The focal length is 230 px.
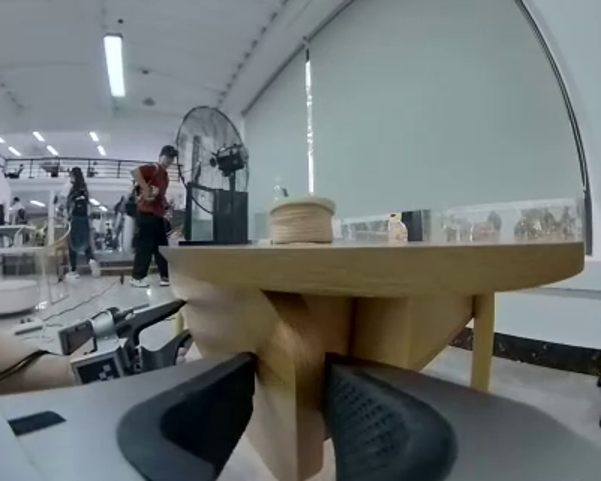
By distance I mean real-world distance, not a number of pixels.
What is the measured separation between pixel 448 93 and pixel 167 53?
133.54 inches

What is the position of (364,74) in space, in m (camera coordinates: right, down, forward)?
(0.504, -1.273, 1.488)

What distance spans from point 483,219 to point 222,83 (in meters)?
3.941

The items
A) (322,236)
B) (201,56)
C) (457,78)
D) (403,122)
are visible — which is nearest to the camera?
(322,236)

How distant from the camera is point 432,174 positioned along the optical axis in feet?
3.818

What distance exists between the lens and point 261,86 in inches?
114.61

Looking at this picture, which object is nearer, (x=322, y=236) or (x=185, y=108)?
(x=322, y=236)

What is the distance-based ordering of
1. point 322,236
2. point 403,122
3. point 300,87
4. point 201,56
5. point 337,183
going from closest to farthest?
point 322,236, point 403,122, point 337,183, point 300,87, point 201,56

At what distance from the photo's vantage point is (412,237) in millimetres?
1330

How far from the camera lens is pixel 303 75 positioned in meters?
2.141

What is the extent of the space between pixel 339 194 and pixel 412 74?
1.001 metres

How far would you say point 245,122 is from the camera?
3547 mm

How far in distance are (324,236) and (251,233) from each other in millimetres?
2891

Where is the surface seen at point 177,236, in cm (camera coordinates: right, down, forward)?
(-217.3, -7.9, 371.2)

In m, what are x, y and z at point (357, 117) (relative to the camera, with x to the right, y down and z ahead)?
(0.439, -0.935, 1.589)

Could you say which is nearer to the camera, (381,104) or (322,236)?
(322,236)

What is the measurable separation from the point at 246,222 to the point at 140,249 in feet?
4.420

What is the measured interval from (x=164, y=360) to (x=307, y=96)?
8.059 ft

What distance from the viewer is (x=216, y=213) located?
245.7 cm

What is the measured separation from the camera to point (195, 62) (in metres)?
2.569

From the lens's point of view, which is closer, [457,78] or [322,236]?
[322,236]

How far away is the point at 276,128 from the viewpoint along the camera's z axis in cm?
261.7

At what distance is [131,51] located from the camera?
205.3cm
